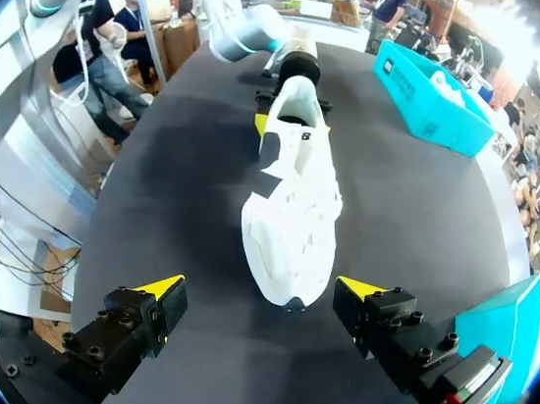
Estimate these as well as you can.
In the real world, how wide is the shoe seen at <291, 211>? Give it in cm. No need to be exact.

10

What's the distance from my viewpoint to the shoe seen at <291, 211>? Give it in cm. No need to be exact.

20

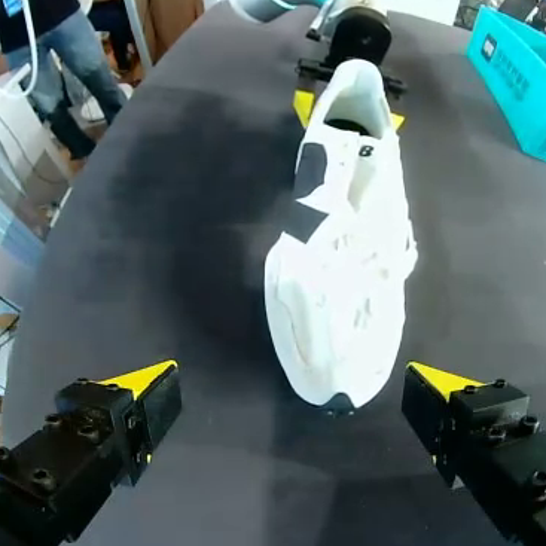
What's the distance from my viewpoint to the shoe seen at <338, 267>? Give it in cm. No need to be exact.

20

